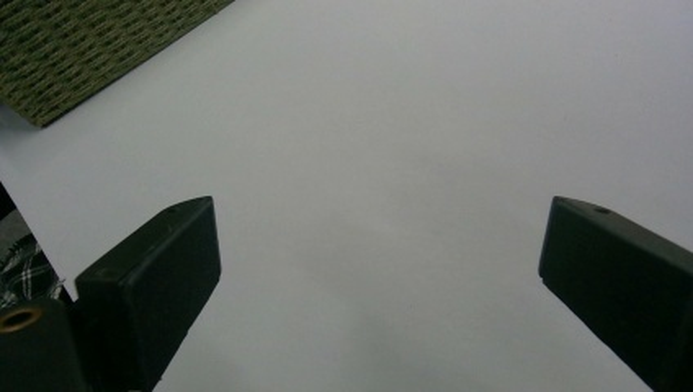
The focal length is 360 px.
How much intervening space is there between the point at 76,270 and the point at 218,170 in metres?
0.12

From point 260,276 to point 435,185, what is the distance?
12.4 cm

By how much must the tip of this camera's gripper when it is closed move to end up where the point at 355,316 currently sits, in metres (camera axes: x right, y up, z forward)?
(-0.004, -0.058, 0.079)

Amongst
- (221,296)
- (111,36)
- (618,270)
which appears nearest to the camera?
(618,270)

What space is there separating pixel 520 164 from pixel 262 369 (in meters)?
0.19

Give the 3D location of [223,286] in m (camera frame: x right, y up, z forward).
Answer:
(-0.076, -0.056, 0.219)

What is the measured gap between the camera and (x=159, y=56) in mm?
409

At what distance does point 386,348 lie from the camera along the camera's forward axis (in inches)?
7.01

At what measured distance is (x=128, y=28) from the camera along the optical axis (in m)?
0.39

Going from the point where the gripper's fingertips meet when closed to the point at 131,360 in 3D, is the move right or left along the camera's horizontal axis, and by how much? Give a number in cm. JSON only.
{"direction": "left", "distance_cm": 4.6}

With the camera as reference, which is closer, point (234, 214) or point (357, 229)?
point (357, 229)

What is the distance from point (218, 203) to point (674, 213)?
0.905ft

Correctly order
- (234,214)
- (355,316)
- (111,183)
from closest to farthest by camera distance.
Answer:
1. (355,316)
2. (234,214)
3. (111,183)

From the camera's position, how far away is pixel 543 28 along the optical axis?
0.29 meters

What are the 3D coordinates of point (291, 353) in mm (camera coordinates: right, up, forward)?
(-29, -83, 187)

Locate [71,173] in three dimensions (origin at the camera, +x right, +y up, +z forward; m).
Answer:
(-0.246, 0.019, 0.316)

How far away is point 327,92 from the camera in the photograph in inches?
12.14

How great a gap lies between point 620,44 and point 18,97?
20.90 inches

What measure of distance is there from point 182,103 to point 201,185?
0.388ft

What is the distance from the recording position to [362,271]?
0.20 metres

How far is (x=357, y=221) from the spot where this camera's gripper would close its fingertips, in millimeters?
114

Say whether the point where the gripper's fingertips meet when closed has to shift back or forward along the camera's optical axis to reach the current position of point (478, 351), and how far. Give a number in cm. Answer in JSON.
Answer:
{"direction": "forward", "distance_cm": 5.6}

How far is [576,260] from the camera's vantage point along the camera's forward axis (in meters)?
0.08

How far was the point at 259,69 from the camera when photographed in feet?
1.15

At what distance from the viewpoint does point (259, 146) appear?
0.938ft

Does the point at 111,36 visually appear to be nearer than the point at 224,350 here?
No
